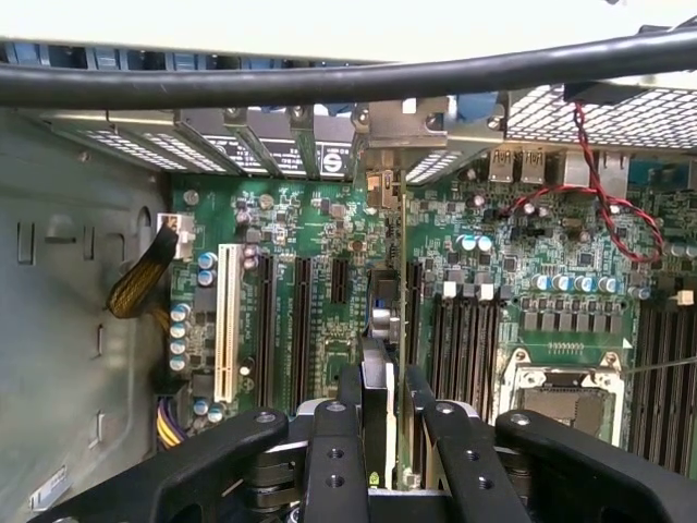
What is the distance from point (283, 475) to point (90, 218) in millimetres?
141

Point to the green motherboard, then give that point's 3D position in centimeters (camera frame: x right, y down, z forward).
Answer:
[305, 218], at (-2.5, -2.8, 25.2)

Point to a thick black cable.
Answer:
[328,83]

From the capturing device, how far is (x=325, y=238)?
25.3 cm

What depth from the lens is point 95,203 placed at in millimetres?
181

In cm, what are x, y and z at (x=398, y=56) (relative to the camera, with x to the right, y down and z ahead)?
(1.1, -4.6, 9.3)

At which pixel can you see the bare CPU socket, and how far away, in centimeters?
(567,391), 26.1 centimeters

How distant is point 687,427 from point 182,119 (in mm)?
333

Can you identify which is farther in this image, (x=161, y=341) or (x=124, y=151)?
(x=161, y=341)

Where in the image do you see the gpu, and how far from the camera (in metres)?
[378, 375], 0.141 metres

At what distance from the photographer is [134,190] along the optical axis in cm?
21.6

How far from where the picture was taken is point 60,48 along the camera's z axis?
4.72 inches

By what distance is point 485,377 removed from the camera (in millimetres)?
258

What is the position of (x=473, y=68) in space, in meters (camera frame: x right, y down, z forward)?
(0.026, -0.041, 0.087)

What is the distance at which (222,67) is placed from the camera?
4.80 inches

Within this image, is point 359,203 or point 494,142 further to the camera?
point 359,203

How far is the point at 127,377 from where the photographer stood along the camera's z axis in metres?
0.219

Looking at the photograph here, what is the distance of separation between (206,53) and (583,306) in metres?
0.253

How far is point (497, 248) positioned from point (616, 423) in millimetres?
135

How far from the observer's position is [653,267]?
0.859 feet

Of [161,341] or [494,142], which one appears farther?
[161,341]
